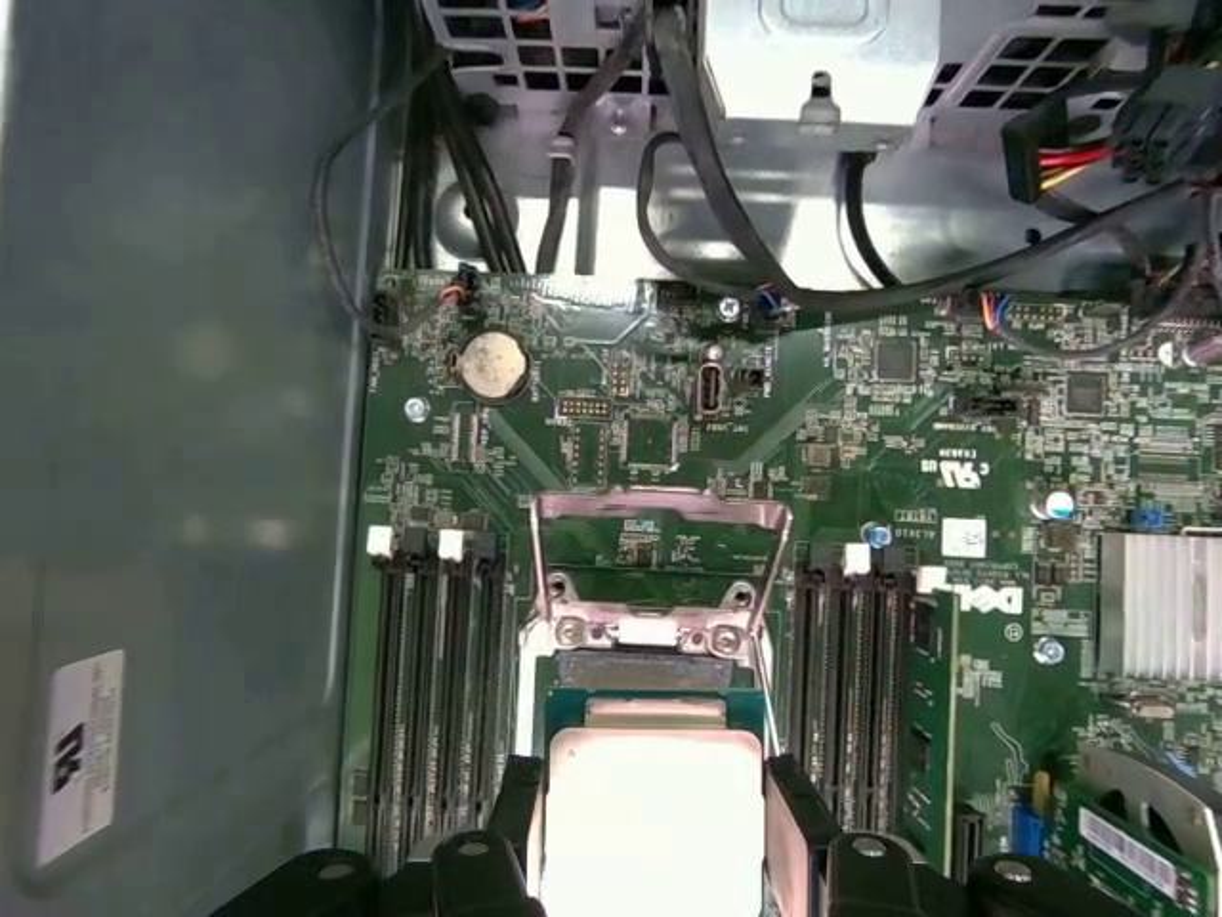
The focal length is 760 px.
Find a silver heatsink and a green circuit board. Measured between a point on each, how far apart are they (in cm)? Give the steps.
Silver heatsink: pixel (1159, 581), depth ≈ 21.5 cm
Green circuit board: pixel (909, 425), depth ≈ 23.0 cm
Offset in the image plane ≈ 8.1 cm
Depth offset = 23.0 − 21.5 = 1.5 cm
Distance = √(offset in the image plane² + depth offset²) = √(8.1² + 1.5²) = 8.2 cm
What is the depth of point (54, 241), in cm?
10.5
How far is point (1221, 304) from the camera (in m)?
0.224
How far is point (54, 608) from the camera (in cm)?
11.2
